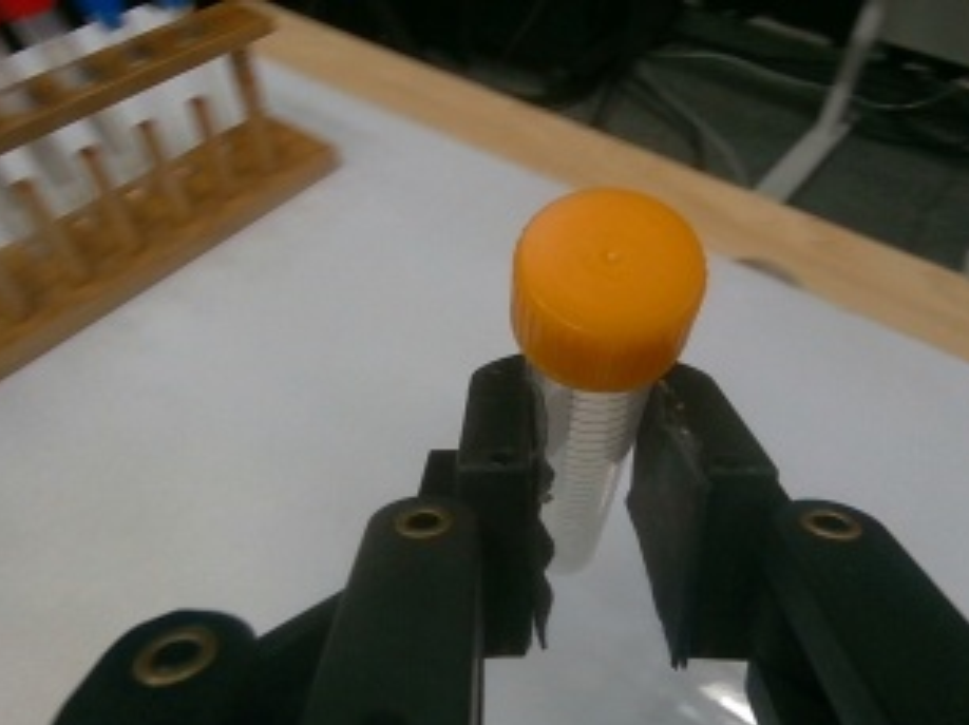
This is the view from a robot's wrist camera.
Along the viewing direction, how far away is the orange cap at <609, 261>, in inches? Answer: 2.4 in
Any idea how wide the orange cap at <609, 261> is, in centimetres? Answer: 1.7 cm
